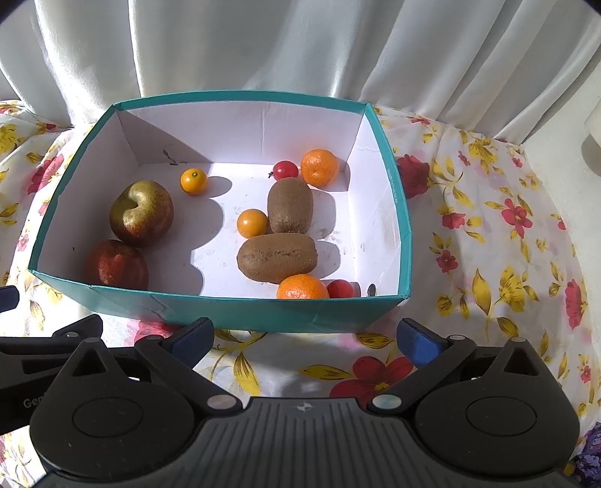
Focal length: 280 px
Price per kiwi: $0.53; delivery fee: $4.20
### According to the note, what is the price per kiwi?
$0.53

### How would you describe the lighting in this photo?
The scene is brightly lit, with clear shadows cast inside the box.

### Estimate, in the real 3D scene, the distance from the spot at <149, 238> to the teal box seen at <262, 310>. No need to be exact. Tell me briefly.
Roughly 6 in.

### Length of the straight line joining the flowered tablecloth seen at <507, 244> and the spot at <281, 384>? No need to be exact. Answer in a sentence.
It's about 14 in.

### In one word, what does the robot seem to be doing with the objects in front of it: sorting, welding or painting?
sorting

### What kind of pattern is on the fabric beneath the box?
a floral print

